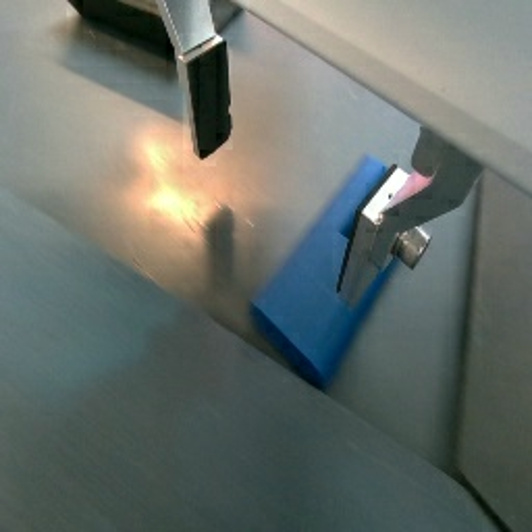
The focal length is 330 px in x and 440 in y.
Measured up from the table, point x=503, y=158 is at 10 cm.
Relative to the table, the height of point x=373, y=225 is 5 cm.
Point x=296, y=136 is 0 cm above the table.
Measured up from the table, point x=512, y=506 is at 2 cm.
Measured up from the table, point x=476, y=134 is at 10 cm.
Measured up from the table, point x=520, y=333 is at 2 cm.
